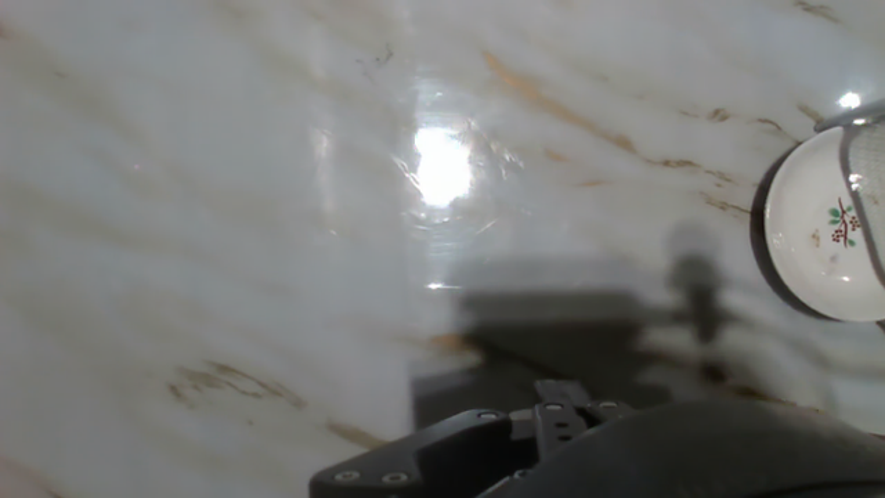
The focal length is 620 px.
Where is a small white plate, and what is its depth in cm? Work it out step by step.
Position in the image: (819, 251)
Opposite edges: (795, 150), (839, 318)
Span in the image = √((839 − 795)² + (318 − 150)²) = 174 px
Physical span ≈ 9.1 cm
Depth = focal length × physical span ÷ span in the image = 620 × 9.1 ÷ 174 = 32.4 cm
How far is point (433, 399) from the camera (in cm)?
34.4
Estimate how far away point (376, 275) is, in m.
0.341
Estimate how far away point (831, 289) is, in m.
0.334
